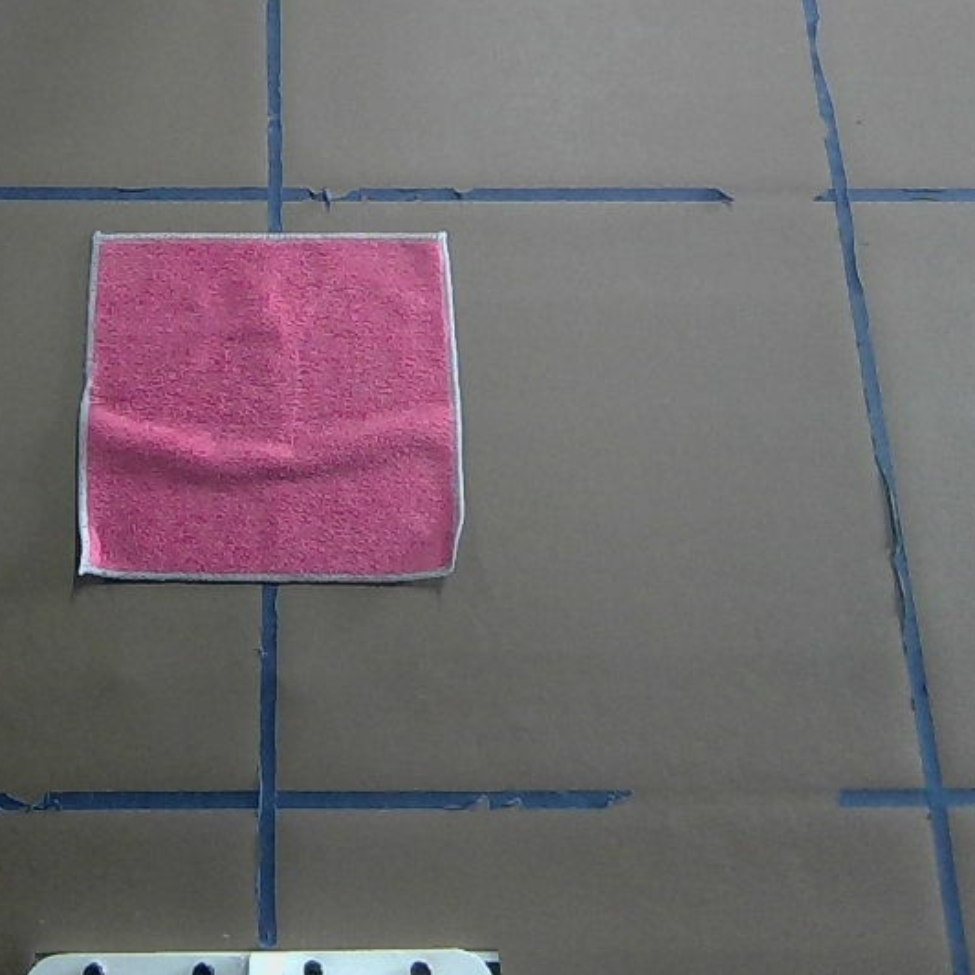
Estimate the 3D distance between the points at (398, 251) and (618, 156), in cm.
17.4
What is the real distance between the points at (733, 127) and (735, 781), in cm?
45.0
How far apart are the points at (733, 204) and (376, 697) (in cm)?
42.2
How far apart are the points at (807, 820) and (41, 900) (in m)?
0.45
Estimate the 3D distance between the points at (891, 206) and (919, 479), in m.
0.20
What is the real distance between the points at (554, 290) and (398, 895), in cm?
39.6
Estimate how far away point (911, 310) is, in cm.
86.6
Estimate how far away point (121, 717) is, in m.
0.77
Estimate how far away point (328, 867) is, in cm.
74.0
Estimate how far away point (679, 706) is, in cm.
77.9
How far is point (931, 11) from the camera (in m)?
0.95
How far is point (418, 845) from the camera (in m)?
0.75
